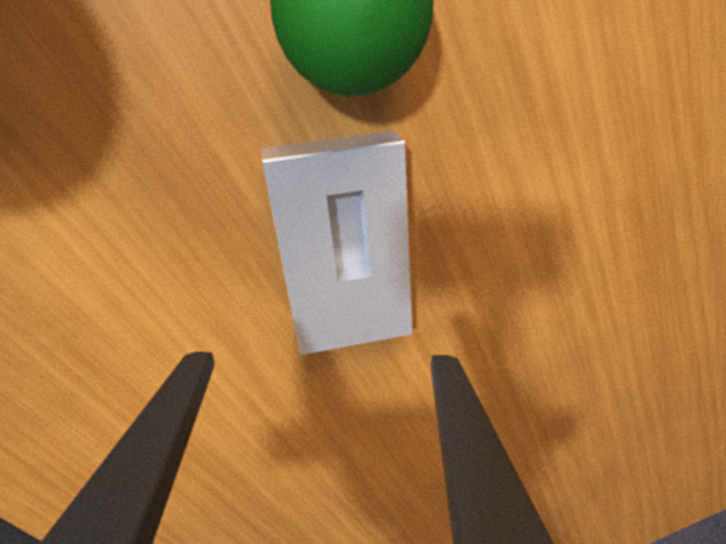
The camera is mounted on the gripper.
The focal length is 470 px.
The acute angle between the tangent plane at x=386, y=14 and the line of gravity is 80 deg.
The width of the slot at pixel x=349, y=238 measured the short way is 1.2cm.
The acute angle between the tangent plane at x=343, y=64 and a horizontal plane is 37 deg.
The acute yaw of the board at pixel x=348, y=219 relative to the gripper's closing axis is 85 deg.
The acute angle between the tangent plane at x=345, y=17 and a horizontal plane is 12 deg.
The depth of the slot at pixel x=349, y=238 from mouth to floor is 0.9cm.
